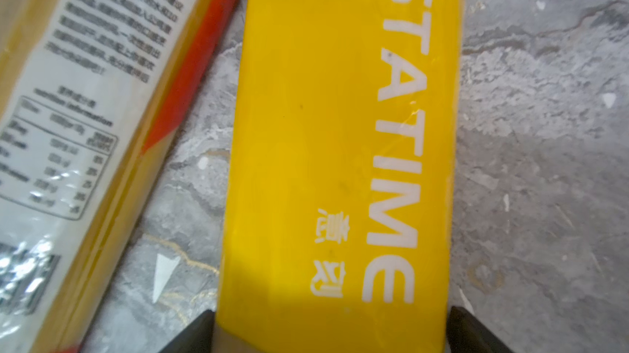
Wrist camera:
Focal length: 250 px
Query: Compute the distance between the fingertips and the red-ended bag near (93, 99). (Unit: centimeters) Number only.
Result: 11.0
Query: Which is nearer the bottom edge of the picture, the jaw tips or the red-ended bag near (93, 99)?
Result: the jaw tips
